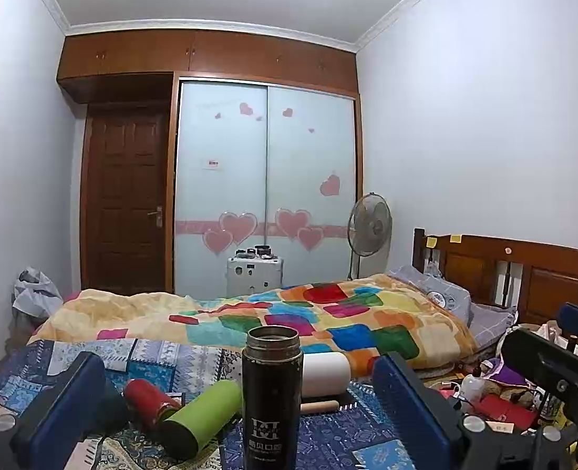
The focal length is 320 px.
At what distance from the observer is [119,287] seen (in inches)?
104.69

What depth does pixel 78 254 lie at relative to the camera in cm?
251.7

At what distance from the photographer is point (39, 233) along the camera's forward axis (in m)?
1.82

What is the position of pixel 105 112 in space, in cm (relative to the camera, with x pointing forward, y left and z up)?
(255.8, 168.1, 121.7)

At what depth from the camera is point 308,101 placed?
97.81 inches

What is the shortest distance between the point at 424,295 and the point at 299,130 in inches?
64.32

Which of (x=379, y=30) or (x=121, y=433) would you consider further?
(x=379, y=30)

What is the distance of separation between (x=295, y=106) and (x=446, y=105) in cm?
123.9

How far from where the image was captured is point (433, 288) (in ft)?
4.64

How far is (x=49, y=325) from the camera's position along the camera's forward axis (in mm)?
724

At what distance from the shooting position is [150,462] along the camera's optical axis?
31.4cm

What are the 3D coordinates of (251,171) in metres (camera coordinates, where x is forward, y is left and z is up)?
(2.388, 0.270, 0.477)

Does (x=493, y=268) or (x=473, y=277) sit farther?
(x=473, y=277)

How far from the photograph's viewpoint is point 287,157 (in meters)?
2.46

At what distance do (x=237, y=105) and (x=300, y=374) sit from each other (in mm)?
2365

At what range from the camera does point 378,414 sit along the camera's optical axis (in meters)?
0.48

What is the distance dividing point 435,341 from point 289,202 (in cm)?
166.2

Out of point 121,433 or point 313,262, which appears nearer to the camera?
point 121,433

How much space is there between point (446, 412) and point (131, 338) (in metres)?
0.83

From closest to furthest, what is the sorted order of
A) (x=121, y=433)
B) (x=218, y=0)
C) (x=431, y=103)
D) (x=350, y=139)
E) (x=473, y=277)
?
(x=121, y=433) < (x=473, y=277) < (x=431, y=103) < (x=218, y=0) < (x=350, y=139)

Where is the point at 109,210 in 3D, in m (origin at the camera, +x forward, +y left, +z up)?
(2.612, 1.614, 0.255)

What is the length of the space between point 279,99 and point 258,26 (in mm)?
697

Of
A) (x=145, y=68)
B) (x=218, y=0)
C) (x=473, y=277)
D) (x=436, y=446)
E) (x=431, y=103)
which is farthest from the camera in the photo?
(x=145, y=68)
